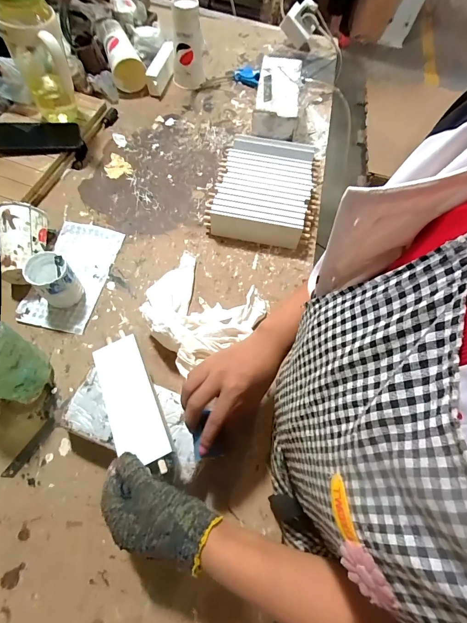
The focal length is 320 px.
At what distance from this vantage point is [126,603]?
39.7 cm

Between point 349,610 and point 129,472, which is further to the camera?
point 129,472

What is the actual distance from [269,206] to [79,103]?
1.955ft

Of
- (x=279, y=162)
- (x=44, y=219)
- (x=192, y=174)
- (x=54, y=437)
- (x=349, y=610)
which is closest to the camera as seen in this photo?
(x=349, y=610)

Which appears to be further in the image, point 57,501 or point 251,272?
point 251,272

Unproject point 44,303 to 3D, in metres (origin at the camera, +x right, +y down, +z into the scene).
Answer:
(-0.344, -0.015, 0.578)

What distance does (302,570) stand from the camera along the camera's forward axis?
1.022 ft

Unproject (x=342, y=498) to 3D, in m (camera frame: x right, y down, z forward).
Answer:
(0.077, 0.132, 0.225)

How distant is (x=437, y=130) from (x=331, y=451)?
250mm

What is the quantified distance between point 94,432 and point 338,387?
13.42 inches

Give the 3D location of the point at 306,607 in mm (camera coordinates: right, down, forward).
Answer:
(66, 267, 288)

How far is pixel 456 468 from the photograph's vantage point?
155 millimetres

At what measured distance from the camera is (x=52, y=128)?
29.20 inches

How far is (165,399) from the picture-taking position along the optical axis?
17.87 inches

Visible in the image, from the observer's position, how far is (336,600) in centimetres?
29.1

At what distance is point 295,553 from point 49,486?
349 millimetres

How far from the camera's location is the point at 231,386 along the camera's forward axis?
0.367m

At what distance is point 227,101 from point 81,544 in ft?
3.407

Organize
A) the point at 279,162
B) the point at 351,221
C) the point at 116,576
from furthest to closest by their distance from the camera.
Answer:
the point at 279,162
the point at 116,576
the point at 351,221

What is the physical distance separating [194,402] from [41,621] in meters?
0.333

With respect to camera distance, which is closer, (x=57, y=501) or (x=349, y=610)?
(x=349, y=610)

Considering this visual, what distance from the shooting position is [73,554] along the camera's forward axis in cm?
42.1

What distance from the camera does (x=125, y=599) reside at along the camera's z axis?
0.399 meters
